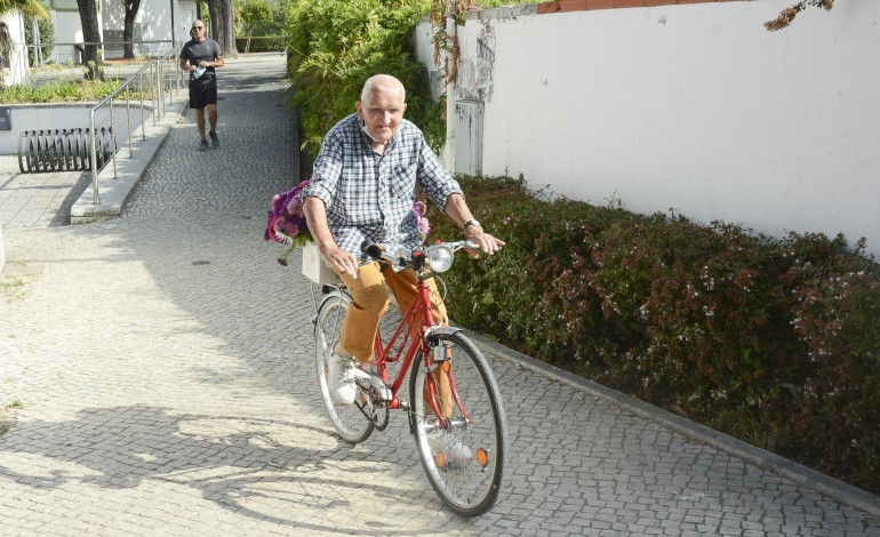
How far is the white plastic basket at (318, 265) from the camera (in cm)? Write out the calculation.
Endpoints: (307, 243), (336, 284)
Real size ~ 24.8 cm
Size in the image = sqrt((336 - 307)**2 + (284 - 243)**2) = 50 px
Focal length ~ 1120 px
Depth = focal length * real size / size in the image = 1120 * 24.8 / 50 = 555.5 cm
